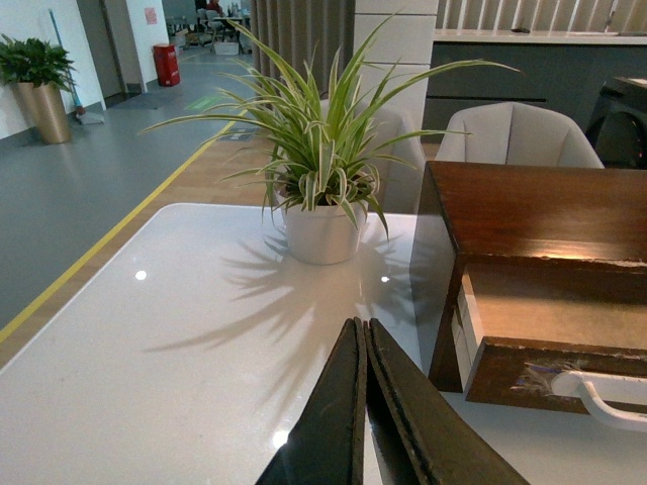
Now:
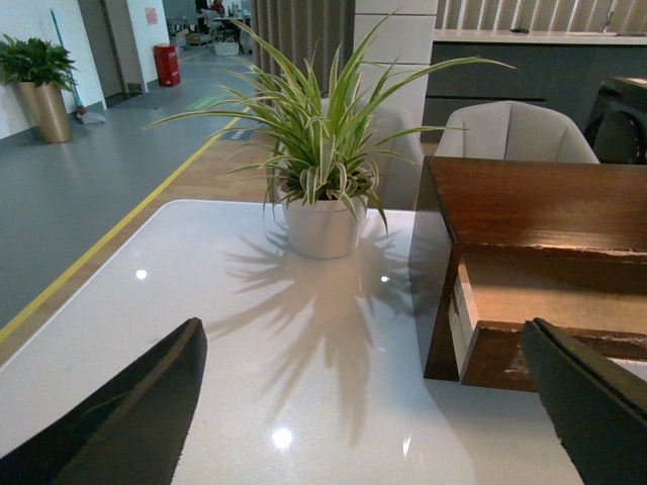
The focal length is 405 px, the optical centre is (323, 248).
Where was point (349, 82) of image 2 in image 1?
[349, 84]
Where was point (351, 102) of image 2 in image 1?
[351, 105]
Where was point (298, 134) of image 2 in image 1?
[297, 138]
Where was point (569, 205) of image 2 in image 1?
[575, 213]
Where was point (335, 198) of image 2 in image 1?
[334, 204]
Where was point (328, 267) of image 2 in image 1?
[327, 273]
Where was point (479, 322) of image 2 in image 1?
[485, 338]
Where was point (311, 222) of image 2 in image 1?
[311, 228]
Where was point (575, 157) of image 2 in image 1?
[578, 160]
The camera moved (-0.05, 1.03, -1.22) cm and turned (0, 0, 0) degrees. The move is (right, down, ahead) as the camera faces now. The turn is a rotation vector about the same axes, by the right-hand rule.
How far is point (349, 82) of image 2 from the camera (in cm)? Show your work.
Same point in image 1: (349, 84)
Lens distortion: small
Corrected for the turn = (349, 84) rotated by (0, 0, 0) degrees = (349, 84)
Disparity in y = 84 - 82 = 2 px, too small to triangulate
Estimated depth ≈ 64.9 cm
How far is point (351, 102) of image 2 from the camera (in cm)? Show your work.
Same point in image 1: (351, 105)
Lens distortion: small
Corrected for the turn = (351, 105) rotated by (0, 0, 0) degrees = (351, 105)
Disparity in y = 105 - 102 = 3 px, too small to triangulate
Estimated depth ≈ 67.7 cm
